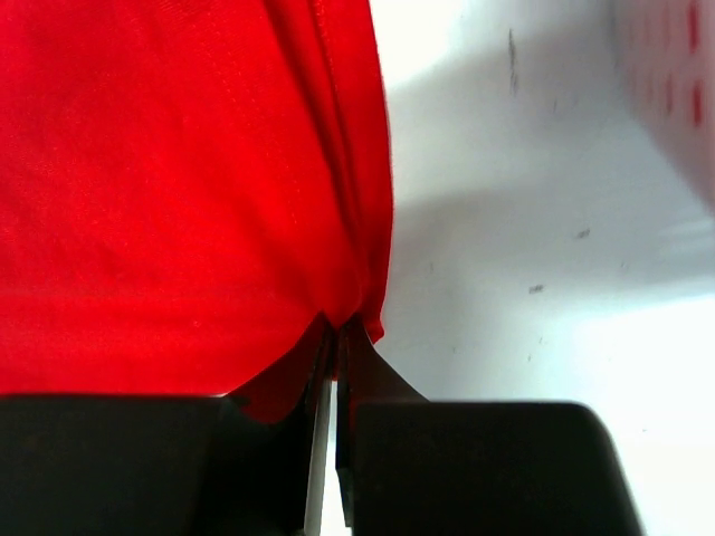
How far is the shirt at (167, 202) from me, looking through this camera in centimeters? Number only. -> 13.1
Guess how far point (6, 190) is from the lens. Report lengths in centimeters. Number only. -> 12.9
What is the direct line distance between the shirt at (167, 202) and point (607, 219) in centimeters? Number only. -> 13.3
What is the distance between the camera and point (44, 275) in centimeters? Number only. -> 14.0
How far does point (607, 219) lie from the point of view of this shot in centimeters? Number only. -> 13.1
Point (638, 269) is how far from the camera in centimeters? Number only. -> 13.7
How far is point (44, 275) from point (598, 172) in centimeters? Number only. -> 17.5
